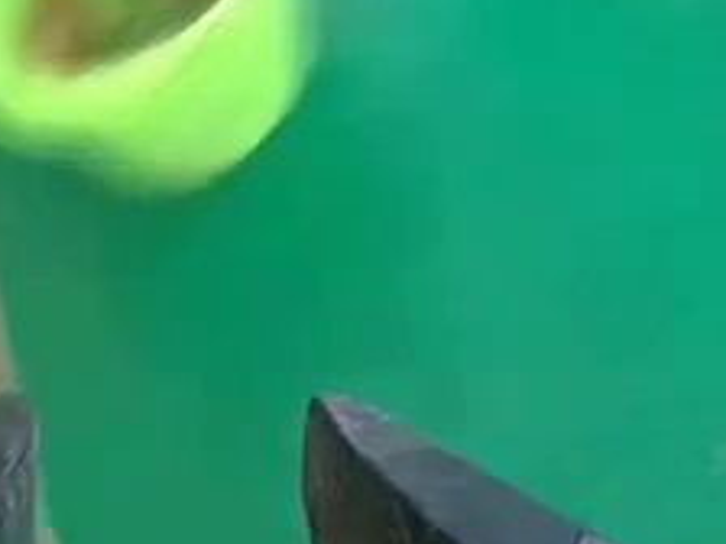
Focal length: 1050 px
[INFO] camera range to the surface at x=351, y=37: 46.3 cm
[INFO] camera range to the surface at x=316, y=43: 46.5 cm
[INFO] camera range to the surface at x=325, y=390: 41.1 cm
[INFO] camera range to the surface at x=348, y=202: 43.7 cm
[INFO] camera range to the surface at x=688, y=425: 39.1 cm
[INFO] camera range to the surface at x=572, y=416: 39.7 cm
